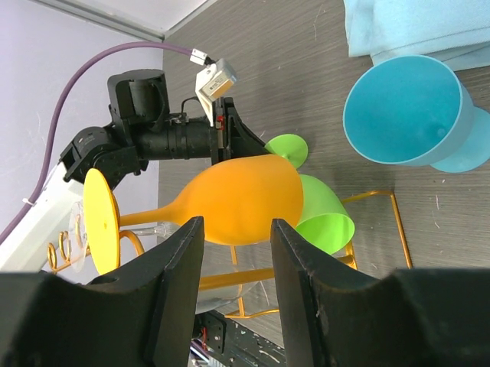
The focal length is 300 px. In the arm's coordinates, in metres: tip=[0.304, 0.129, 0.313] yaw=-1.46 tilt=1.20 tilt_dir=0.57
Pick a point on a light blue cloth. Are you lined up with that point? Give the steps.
Light blue cloth: pixel (442, 30)
Going straight down, the gripper lands at: (435, 221)
Offset right in the picture ≈ 0.038 m
Offset up in the picture ≈ 0.192 m
Picture right, in the arm's axes = (cos(yaw), sin(yaw)) = (cos(-1.46), sin(-1.46)) = (0.111, -0.994)
Picture up, in the arm's axes = (-sin(yaw), cos(yaw)) = (0.994, 0.111)
Move = offset right × picture right + offset up × picture up = 0.038 × (0.111, -0.994) + 0.192 × (0.994, 0.111) = (0.195, -0.016) m
New position = tip + move = (0.304, 0.129) + (0.195, -0.016) = (0.499, 0.113) m
Distance to move = √(0.195² + (-0.016)²) = 0.196 m
Lined up (within 0.02 m)? 0.196 ≥ 0.02, so no
